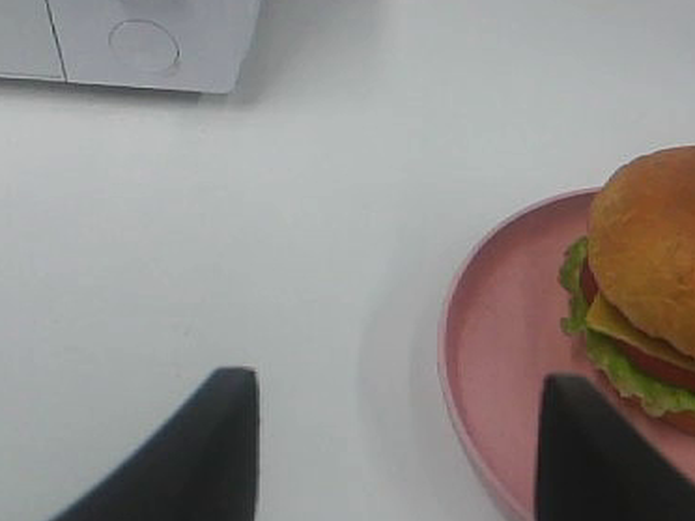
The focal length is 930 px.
### Can you tell how far the surface at (x=555, y=221) is from the camera in inches?
Around 17.6 inches.

### I'd like the distance from the camera to the surface at (x=400, y=258). (Unit: inches)
Depth: 18.1 inches.

### I'd like to know the distance between the surface at (x=555, y=221) and the surface at (x=174, y=105). (Unit: inches)
That's roughly 8.9 inches.

### How far is the surface at (x=400, y=258) away from the surface at (x=402, y=146) in inches?
Around 3.1 inches, point to point.

### Distance of the surface at (x=253, y=84) from the lens in inches?
About 21.4 inches from the camera.

